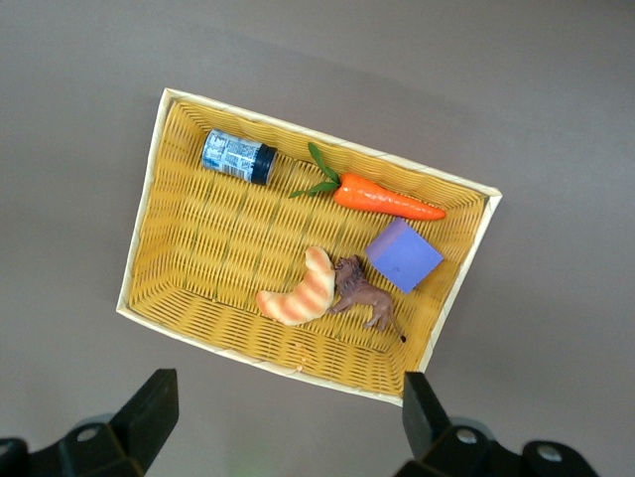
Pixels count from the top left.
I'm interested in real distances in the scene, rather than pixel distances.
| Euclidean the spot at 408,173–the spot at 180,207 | 290 mm |
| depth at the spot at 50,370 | 564 mm |
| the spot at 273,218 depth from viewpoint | 500 mm |
